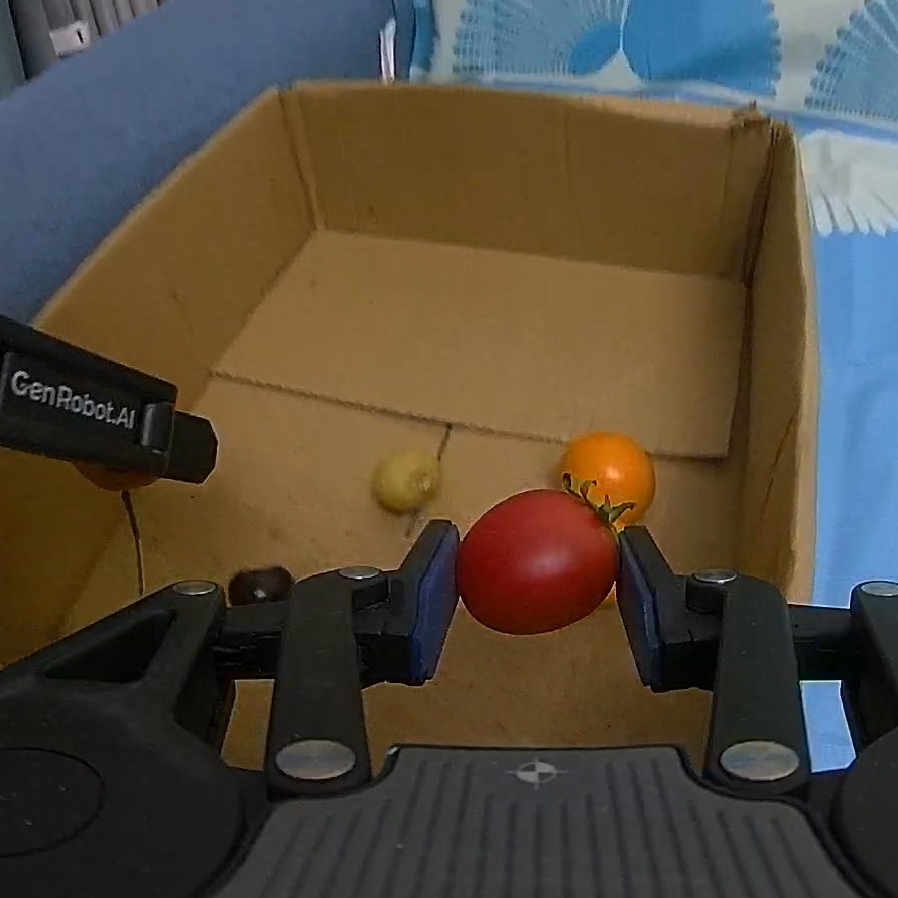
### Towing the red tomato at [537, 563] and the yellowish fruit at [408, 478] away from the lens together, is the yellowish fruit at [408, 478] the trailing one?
No.

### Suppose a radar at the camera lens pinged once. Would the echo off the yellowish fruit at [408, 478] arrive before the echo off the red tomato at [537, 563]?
No.

